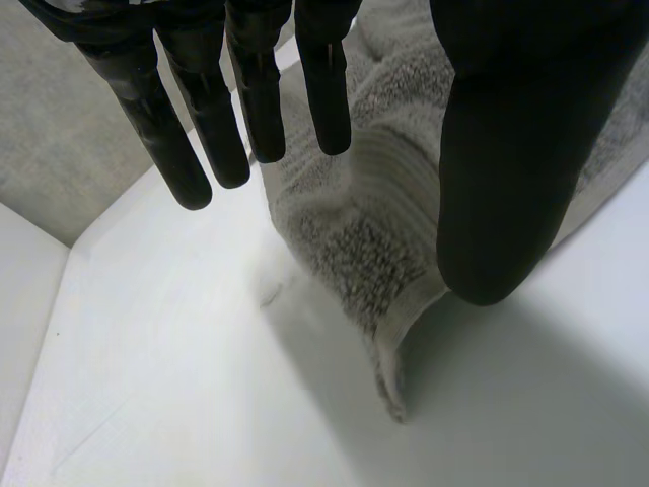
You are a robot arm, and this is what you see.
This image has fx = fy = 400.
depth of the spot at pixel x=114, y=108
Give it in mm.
I'd say 649 mm.
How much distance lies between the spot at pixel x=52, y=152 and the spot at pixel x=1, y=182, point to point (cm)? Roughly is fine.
I get 9 cm.
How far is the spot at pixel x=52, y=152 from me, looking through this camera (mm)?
Roughly 638 mm from the viewpoint.
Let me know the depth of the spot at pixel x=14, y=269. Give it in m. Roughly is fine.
Maybe 0.54 m.
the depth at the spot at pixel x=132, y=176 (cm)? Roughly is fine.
70 cm, roughly.
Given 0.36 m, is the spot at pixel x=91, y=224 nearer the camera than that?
No.
